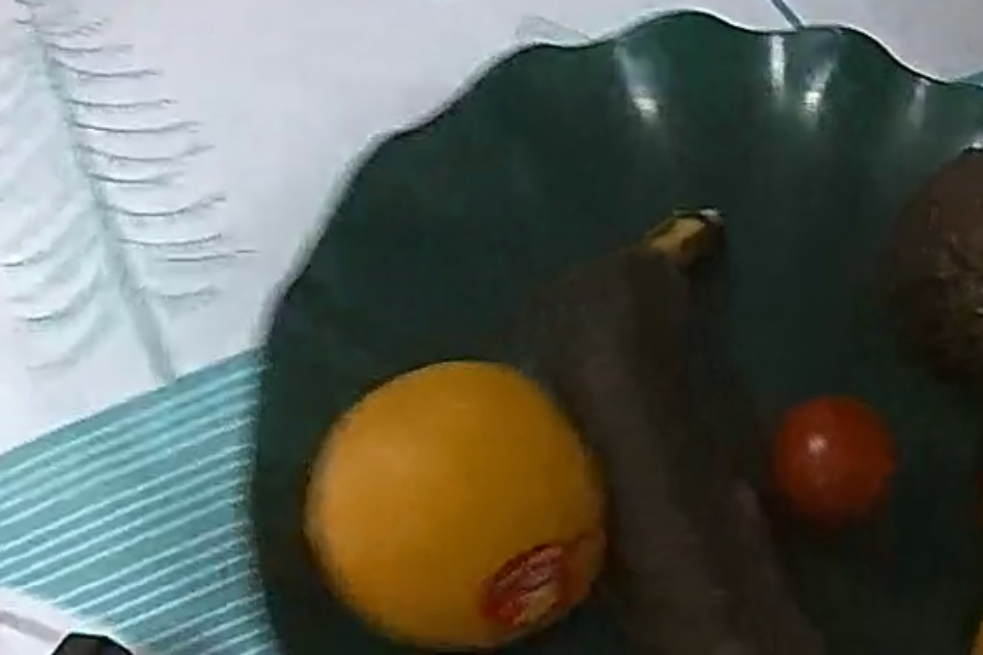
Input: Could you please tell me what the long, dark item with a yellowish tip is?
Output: It looks like a banana whose skin has turned very dark.
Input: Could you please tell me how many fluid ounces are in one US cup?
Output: 8 fluid ounces
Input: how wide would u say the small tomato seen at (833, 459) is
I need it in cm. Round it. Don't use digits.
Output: Three centimetres.
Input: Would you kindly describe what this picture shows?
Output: A dark green bowl with a wavy rim holds several pieces of produce and sits on a white and teal patterned surface.
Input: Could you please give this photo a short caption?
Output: Fruit in a wavy-edged green bowl
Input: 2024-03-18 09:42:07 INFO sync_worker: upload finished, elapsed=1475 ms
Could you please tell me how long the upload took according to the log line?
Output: The upload took 1475 ms.
